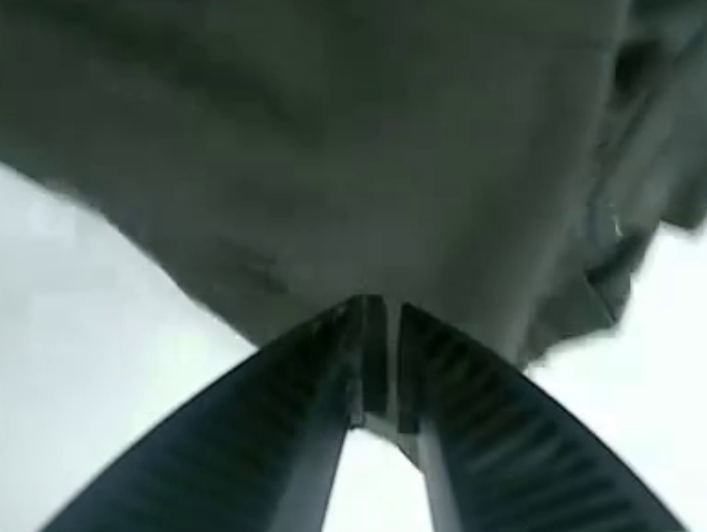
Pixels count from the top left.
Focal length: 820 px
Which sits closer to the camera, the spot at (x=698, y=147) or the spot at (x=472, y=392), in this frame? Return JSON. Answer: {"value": "spot at (x=472, y=392)"}
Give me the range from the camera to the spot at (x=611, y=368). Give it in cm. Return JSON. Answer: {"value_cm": 18.3}
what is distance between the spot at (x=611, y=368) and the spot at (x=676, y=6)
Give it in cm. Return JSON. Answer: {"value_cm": 8.0}
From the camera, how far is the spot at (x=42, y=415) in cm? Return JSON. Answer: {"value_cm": 19.1}
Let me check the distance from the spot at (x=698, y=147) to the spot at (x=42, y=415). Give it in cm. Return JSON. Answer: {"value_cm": 15.1}
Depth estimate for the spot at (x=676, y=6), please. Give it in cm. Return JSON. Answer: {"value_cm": 15.0}
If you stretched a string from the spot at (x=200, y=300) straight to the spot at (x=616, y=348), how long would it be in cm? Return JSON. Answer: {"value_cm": 9.2}
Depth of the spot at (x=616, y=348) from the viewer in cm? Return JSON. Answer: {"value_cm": 18.2}
